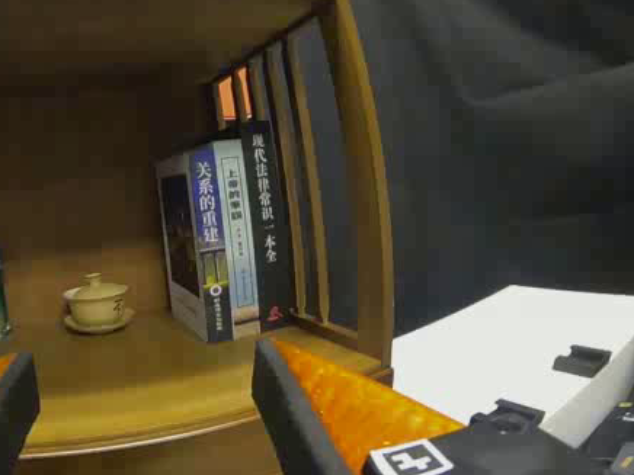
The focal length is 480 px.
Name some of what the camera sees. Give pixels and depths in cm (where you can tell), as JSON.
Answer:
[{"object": "saucer", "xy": [106, 329], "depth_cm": 58.4}, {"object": "white box", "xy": [525, 355]}]

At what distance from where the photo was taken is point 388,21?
145.1 centimetres

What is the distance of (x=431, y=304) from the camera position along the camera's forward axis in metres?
1.53

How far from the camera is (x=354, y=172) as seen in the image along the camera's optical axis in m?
0.44

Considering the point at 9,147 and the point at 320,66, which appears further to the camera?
the point at 320,66

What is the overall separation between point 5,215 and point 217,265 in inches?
13.26

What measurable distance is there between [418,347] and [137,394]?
541 mm

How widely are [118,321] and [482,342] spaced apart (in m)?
0.63

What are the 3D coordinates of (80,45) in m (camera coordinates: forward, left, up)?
(0.427, 0.245, 0.239)

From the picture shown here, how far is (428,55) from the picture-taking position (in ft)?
4.51

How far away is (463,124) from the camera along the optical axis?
4.452 feet

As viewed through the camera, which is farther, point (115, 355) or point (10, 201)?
point (10, 201)

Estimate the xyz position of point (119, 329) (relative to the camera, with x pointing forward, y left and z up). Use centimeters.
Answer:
(61.4, 26.2, -15.4)

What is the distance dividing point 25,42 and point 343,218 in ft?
3.16

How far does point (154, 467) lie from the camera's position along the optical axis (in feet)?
1.16

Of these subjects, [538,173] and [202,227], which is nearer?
[202,227]

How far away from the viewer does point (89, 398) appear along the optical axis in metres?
0.41

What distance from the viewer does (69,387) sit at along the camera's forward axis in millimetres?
425
